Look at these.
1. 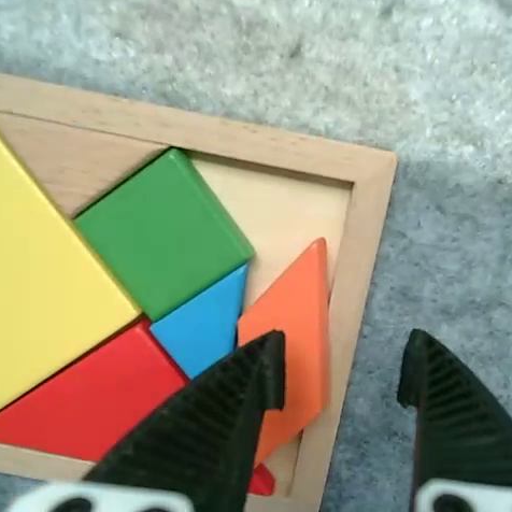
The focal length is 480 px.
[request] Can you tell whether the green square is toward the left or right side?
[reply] left
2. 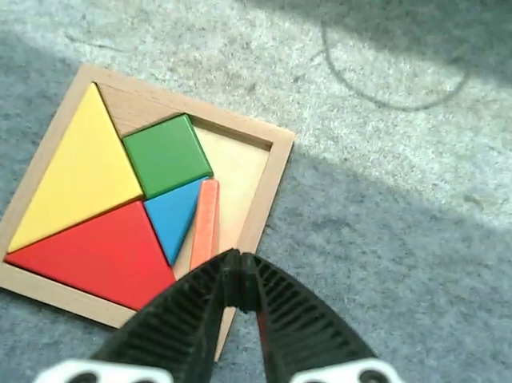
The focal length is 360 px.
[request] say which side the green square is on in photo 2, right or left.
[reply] left
